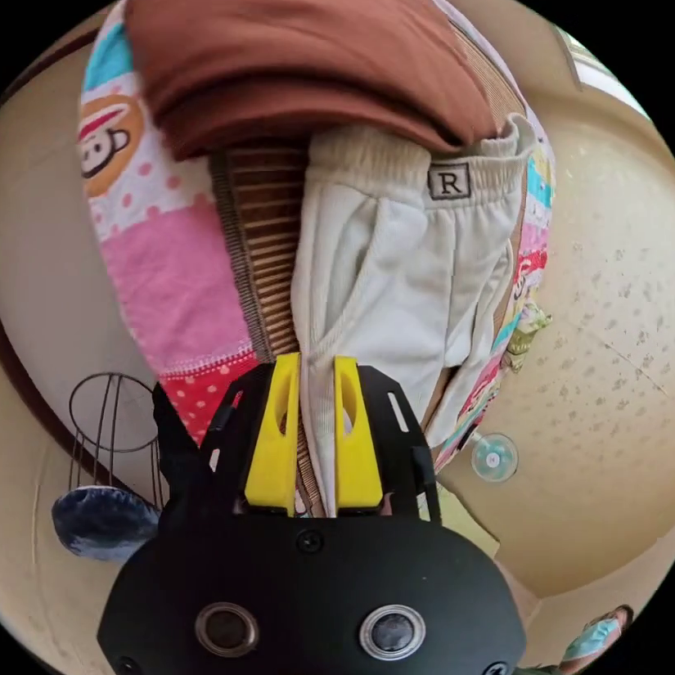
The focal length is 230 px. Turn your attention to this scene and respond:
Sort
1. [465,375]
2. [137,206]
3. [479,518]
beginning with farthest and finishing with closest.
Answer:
[479,518] > [465,375] > [137,206]

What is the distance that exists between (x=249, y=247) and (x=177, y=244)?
56mm

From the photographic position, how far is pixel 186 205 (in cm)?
13.1

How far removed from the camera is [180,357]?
174 mm

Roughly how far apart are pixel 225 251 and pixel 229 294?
0.114ft

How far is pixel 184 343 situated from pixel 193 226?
0.096 metres

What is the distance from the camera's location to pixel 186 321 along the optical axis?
6.50 inches

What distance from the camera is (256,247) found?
0.173 metres

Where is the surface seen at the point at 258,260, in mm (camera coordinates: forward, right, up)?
(178, -64, 64)

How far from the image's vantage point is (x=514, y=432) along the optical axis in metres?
1.403

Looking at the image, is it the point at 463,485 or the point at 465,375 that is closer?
the point at 465,375

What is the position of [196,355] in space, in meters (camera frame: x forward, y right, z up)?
(0.179, -0.123, -0.014)

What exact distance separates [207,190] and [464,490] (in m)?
2.839

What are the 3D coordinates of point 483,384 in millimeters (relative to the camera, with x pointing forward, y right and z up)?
(1086, 782, -233)

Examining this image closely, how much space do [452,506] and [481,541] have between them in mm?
537

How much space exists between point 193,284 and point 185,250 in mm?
27

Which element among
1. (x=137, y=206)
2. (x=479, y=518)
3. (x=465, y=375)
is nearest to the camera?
(x=137, y=206)

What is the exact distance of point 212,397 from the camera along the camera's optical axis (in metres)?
0.199

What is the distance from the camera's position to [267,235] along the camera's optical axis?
0.174 m

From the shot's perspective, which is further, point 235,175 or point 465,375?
point 465,375

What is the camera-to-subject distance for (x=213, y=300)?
17.0 centimetres

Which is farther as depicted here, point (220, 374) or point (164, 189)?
point (220, 374)

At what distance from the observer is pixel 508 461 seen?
120.9 cm
